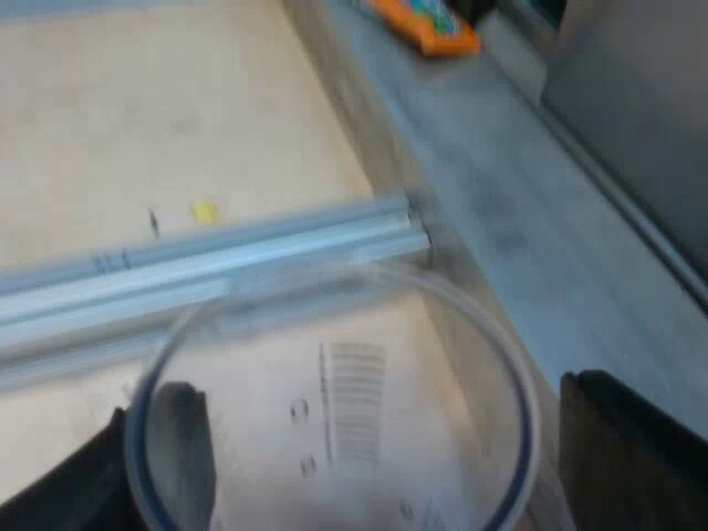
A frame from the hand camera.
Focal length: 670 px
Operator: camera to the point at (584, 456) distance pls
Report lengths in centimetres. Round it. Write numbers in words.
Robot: eleven centimetres
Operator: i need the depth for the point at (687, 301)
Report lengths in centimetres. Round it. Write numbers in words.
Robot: eighteen centimetres
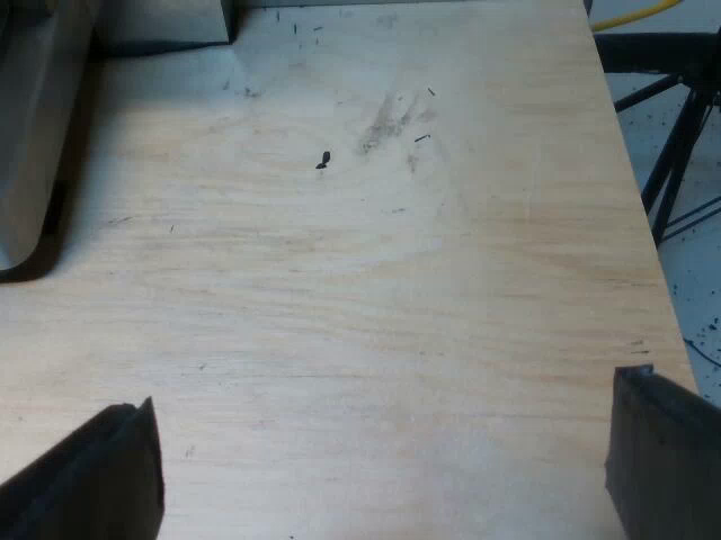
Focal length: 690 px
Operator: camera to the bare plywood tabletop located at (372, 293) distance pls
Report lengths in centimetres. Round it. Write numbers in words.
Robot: thirty-two centimetres
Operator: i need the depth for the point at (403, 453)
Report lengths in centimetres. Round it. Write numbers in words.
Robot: twenty-eight centimetres
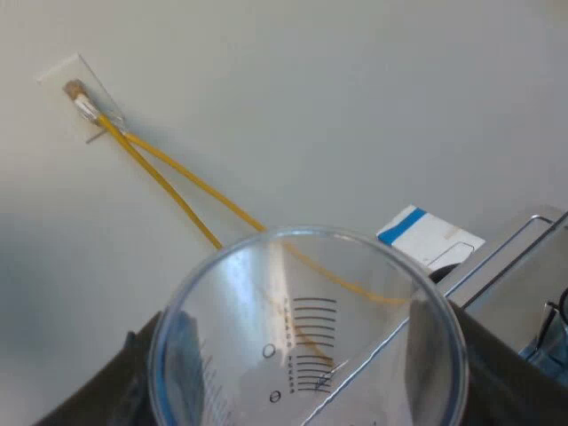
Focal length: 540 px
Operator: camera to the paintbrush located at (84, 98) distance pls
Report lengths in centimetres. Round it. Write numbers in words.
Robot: eighty centimetres
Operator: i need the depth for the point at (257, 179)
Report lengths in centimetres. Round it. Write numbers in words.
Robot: one hundred three centimetres
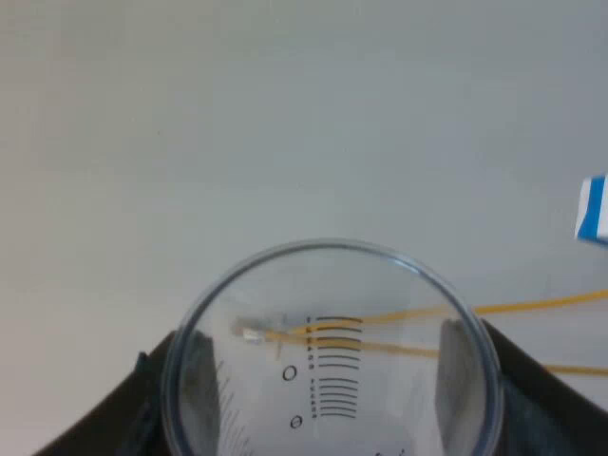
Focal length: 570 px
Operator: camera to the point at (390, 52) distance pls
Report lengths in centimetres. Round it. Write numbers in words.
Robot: seventy-three centimetres
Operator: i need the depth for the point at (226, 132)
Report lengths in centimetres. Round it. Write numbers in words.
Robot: seventy-two centimetres
